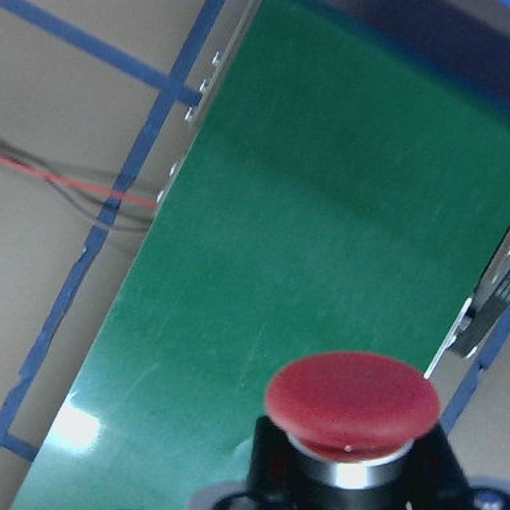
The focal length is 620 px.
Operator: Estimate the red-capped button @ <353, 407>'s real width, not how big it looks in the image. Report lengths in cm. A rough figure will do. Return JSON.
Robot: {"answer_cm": 4}
